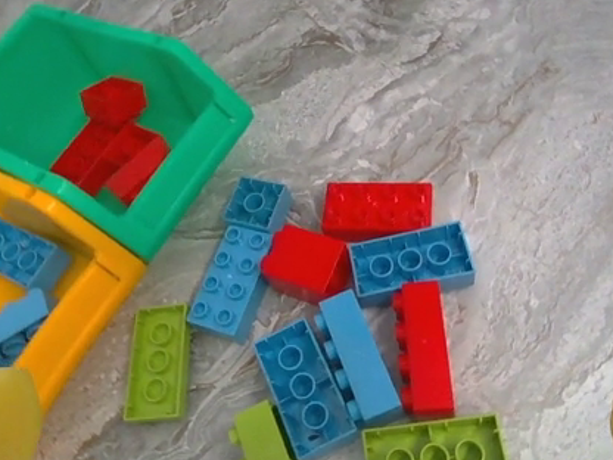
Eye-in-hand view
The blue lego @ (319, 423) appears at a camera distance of 28.3 centimeters.
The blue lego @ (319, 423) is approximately 3.2 centimeters in width.
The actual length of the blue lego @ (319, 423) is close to 6.6 centimeters.
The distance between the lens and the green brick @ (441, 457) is 26.6 centimeters.
